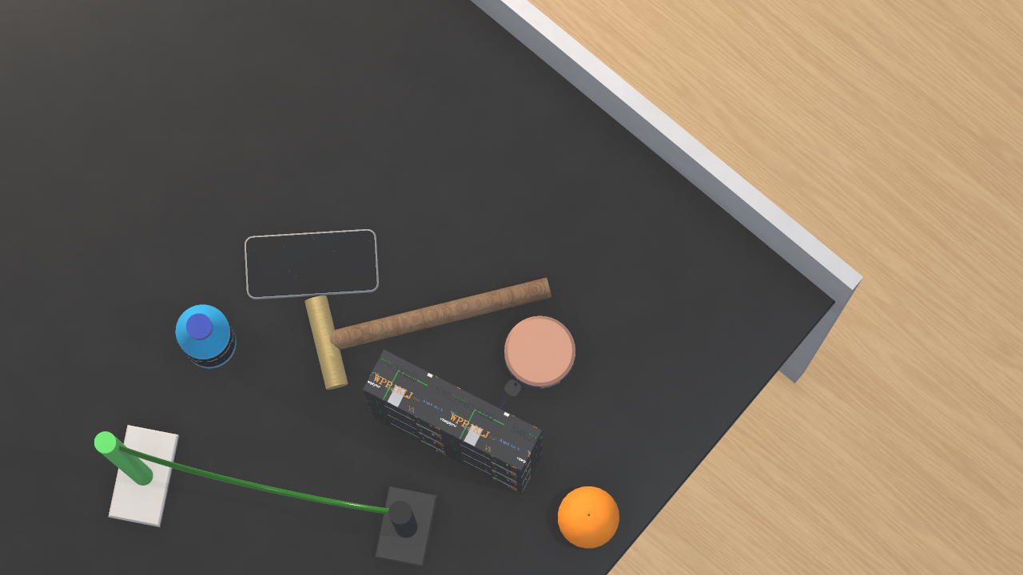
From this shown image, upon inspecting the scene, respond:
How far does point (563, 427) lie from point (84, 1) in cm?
78.3

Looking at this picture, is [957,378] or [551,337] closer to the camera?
[551,337]

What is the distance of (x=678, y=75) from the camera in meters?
5.315

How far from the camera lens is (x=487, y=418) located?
162.77 inches

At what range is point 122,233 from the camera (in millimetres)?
4474

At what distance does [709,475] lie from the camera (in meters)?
5.234

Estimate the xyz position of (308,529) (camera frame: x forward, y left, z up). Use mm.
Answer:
(4422, 243, -289)

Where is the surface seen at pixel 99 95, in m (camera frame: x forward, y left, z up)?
(4.498, 0.500, 0.233)

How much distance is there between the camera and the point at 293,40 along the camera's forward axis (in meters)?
4.506

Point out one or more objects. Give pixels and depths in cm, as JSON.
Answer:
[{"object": "can", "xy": [539, 352], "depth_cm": 441.5}, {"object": "hammer", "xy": [406, 323], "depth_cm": 443.1}]

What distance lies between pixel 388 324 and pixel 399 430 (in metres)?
0.127

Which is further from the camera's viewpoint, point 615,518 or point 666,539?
point 666,539

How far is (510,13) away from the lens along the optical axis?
4.391 m

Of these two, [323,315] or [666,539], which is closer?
[323,315]

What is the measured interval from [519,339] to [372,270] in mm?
199

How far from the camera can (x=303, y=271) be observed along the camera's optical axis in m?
4.458

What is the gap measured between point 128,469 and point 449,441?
36.7 cm

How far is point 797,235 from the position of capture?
4.322 metres
